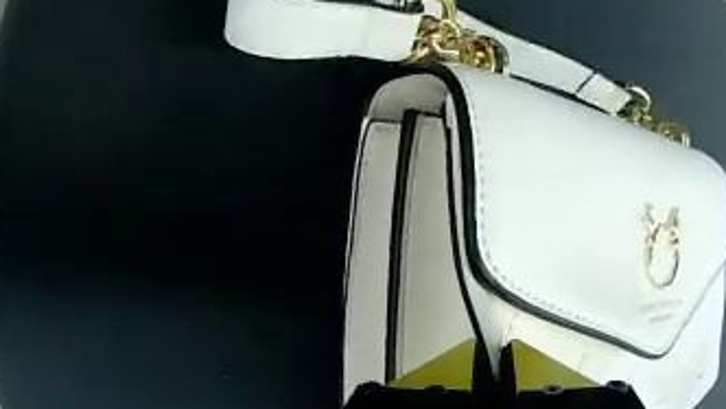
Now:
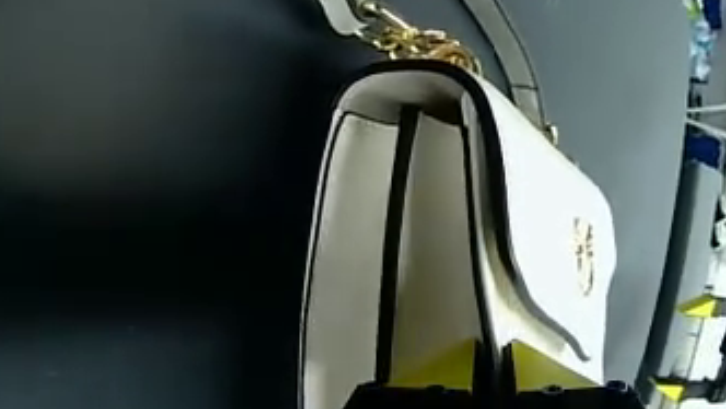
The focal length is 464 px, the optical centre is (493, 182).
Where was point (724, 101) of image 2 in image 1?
out of view
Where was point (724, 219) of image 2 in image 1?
out of view
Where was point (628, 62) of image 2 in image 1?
out of view
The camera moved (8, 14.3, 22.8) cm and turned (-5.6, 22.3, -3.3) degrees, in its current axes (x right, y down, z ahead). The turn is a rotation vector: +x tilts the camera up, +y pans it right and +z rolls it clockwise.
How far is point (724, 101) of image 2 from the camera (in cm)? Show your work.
In image 1: out of view, so can't triangulate
Estimated depth ≈ 445.9 cm
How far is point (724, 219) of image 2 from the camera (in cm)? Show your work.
In image 1: out of view, so can't triangulate
Estimated depth ≈ 201.5 cm
